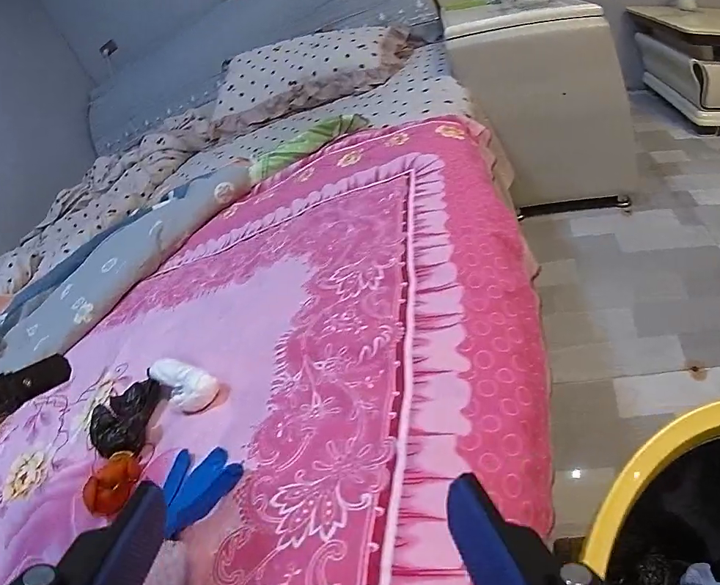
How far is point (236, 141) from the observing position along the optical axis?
1.583 metres

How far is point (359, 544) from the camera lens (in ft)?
0.733

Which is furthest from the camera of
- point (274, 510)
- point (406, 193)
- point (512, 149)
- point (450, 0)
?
point (450, 0)

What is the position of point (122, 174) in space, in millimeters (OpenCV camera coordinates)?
(-988, -543, 1697)

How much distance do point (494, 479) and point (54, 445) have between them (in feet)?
1.787

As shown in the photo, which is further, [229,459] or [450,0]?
[450,0]

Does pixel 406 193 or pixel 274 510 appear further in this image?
pixel 406 193

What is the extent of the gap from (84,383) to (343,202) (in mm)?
454

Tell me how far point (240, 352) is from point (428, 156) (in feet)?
1.208

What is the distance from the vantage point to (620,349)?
0.846 metres

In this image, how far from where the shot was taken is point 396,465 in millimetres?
265

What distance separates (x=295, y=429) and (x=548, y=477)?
0.626ft

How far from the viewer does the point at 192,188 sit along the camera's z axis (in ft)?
3.222

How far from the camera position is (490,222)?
460 mm

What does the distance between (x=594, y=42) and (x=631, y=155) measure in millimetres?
340

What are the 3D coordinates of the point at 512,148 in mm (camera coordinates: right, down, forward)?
(430, -412, 1172)

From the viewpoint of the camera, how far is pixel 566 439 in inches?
29.34

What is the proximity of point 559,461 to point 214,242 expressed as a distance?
72.4 centimetres

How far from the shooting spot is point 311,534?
240mm

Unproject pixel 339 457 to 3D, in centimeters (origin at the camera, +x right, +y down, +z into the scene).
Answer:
(-1.2, 10.9, 28.5)

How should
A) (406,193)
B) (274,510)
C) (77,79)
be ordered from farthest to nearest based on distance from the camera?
(77,79), (406,193), (274,510)

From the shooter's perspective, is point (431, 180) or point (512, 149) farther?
point (512, 149)

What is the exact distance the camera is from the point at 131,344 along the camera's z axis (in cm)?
57.3
